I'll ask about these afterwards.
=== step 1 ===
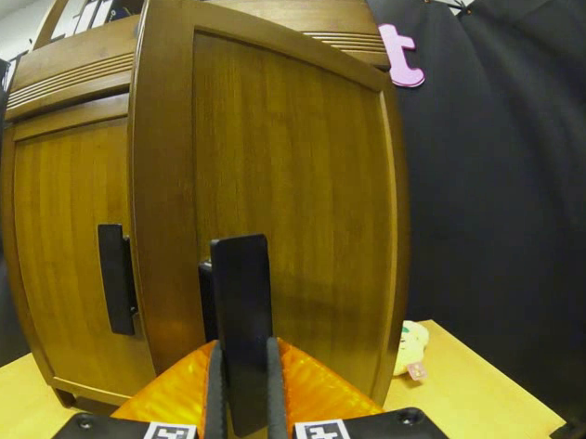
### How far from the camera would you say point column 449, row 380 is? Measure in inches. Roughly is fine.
Estimated at 21 in.

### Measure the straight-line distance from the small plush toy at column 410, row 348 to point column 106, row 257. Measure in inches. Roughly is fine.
That's roughly 28 in.

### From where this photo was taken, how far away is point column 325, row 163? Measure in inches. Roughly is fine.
Point column 325, row 163 sits about 9 in away.

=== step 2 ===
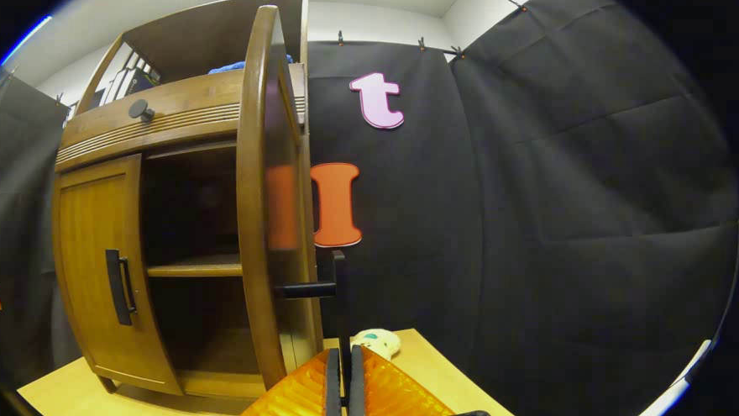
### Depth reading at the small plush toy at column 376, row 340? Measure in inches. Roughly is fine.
About 28 in.

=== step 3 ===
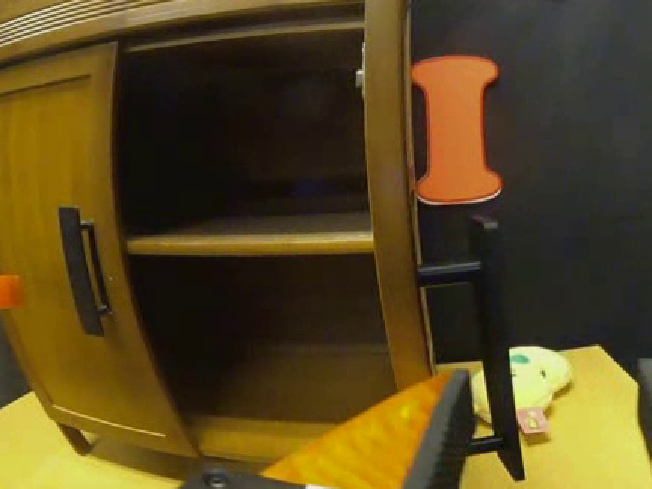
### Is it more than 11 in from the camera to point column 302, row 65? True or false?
true

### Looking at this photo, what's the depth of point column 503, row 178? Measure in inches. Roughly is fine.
Depth: 37 in.

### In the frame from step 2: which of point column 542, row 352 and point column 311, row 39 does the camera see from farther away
Point column 311, row 39 is further.

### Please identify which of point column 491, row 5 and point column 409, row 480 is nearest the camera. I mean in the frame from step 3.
Point column 409, row 480, by the look of it.

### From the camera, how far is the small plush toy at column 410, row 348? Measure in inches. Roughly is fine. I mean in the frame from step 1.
It's roughly 25 in from the lens.

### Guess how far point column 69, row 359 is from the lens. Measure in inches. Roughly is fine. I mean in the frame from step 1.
12 in, roughly.

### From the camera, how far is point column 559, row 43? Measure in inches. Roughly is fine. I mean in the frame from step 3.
Around 34 in.

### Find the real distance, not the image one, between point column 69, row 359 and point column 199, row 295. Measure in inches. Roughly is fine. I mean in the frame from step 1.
That's roughly 15 in.

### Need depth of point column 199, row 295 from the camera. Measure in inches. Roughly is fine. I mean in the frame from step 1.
I'd estimate 6 in.

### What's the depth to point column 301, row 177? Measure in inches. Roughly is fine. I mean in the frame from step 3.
Maybe 34 in.

